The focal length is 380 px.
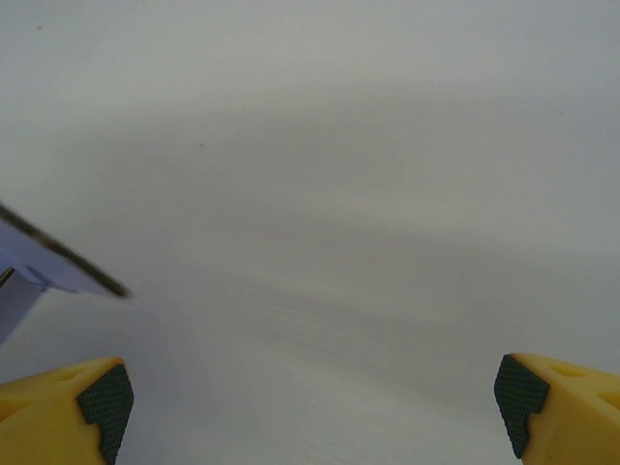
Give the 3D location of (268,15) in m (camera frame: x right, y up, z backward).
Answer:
(-0.041, 0.204, -0.355)

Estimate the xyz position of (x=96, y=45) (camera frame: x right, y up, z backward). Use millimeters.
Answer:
(-237, 205, -411)

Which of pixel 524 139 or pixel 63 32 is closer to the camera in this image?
pixel 524 139

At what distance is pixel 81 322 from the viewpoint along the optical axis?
0.831 feet

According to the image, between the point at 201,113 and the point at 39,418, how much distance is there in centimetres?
28.8

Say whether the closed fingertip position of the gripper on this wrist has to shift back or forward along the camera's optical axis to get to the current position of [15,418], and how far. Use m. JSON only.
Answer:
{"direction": "back", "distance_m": 0.030}

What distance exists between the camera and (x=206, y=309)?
0.768 feet

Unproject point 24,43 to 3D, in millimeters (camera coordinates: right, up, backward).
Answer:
(-349, 229, -455)

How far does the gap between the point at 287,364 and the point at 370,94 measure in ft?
0.647

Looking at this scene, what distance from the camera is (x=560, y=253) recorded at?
0.197 metres

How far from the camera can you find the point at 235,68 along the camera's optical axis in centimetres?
33.3

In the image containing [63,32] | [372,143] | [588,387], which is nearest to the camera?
[588,387]

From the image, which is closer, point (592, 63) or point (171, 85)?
point (592, 63)

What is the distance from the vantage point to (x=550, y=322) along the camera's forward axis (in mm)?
184

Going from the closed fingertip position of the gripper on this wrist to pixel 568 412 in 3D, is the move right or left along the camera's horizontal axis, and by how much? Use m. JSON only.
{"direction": "right", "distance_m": 0.047}

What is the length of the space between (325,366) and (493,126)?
0.182m

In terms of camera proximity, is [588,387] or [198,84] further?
[198,84]

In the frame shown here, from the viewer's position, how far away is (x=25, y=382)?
77mm

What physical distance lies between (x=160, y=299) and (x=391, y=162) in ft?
0.577

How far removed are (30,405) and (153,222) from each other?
221 mm

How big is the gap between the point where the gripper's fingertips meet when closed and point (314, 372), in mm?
115

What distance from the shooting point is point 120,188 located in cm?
30.1

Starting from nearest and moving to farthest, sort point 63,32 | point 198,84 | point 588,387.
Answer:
point 588,387 < point 198,84 < point 63,32

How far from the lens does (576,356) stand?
175 millimetres

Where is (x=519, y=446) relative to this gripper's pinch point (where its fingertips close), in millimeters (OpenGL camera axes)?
(47, -14, 8)

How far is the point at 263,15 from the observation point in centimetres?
35.8

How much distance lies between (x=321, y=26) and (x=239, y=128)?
0.399 ft
